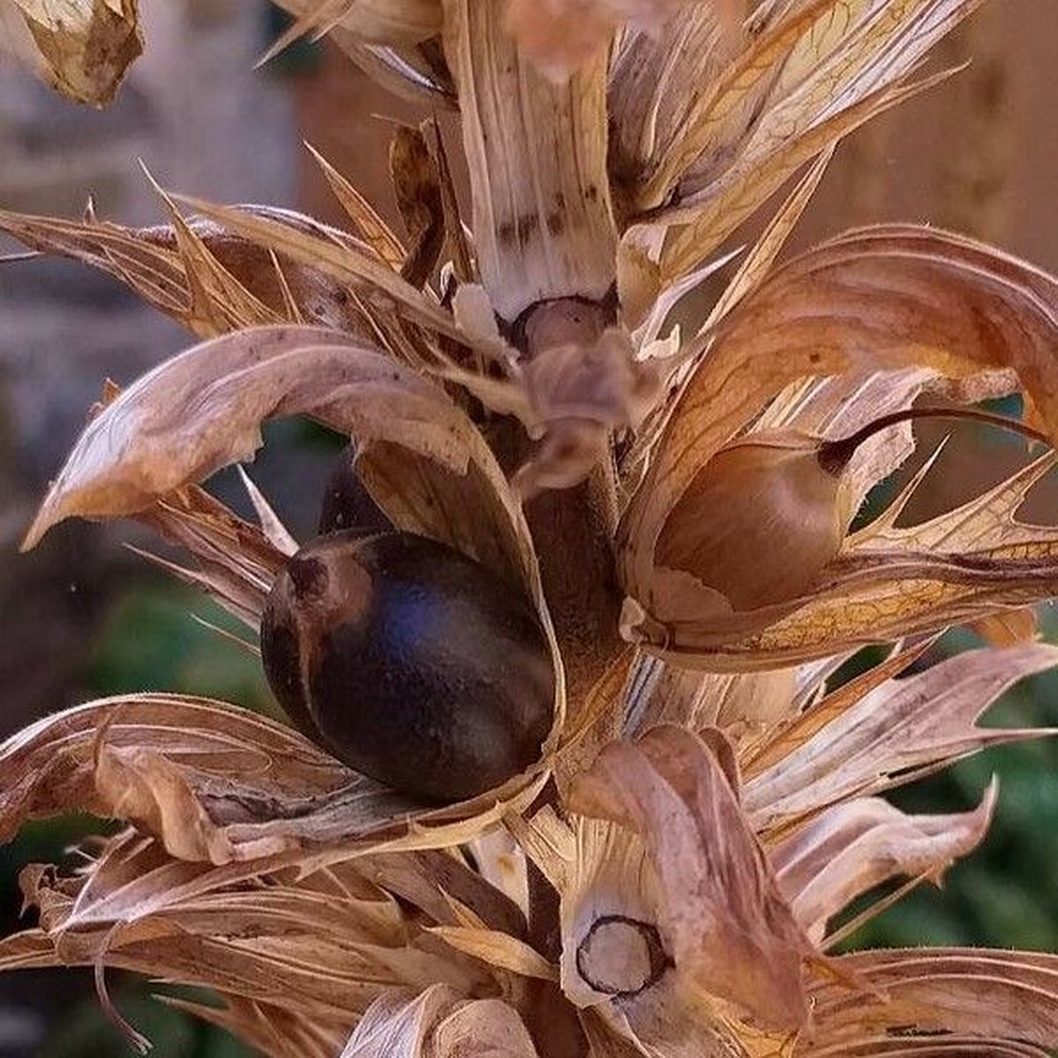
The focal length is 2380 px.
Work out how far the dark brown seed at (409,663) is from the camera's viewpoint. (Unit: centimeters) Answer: 16.4 cm.
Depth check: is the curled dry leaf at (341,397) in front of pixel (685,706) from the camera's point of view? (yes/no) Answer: Yes.
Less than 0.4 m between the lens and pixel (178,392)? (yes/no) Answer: Yes.
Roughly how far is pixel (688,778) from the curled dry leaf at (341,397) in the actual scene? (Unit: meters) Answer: 0.035 m.
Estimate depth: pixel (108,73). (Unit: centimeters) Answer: 17.1 cm.
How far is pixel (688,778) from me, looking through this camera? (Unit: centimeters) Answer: 16.2 cm.
